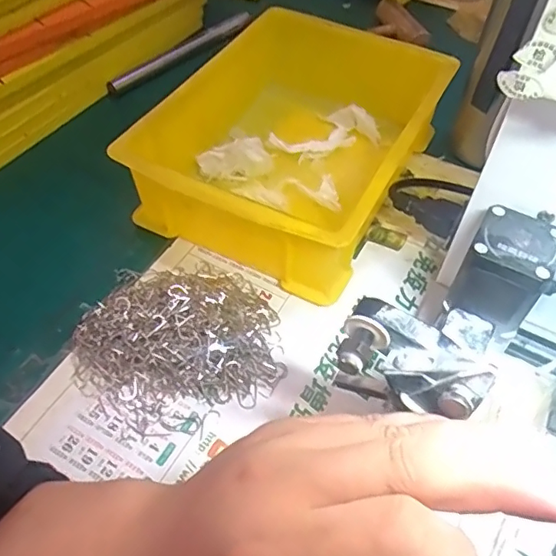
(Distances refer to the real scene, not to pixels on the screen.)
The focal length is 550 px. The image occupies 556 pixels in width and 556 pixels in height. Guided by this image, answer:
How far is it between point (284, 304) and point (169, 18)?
0.34 meters

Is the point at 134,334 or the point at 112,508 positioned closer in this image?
the point at 112,508

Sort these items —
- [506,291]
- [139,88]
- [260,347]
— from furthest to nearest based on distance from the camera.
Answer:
1. [139,88]
2. [260,347]
3. [506,291]

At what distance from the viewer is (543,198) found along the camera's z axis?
0.29 metres

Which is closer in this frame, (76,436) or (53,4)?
(76,436)

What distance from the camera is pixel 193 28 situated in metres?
0.60

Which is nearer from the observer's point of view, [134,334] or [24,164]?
[134,334]

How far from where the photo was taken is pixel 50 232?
0.43m

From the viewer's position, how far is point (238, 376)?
1.132 ft

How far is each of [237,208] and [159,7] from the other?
0.31 m

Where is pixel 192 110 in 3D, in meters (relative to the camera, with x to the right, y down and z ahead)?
(-0.067, -0.133, 0.433)

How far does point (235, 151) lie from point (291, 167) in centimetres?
5.0

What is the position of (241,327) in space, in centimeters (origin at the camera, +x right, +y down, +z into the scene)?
(-2.4, 3.2, 36.0)

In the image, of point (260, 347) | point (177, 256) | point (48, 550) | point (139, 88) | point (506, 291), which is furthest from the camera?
point (139, 88)

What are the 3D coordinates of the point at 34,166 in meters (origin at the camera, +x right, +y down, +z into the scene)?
(-0.210, -0.095, 0.470)

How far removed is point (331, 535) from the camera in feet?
0.49

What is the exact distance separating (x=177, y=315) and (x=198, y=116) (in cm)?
17.7

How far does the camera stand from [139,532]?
204mm

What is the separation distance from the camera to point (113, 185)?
447 millimetres

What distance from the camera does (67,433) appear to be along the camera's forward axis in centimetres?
32.2

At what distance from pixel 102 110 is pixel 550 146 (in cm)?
39.8

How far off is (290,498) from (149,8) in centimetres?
49.7

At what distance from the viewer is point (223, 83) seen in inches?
17.79
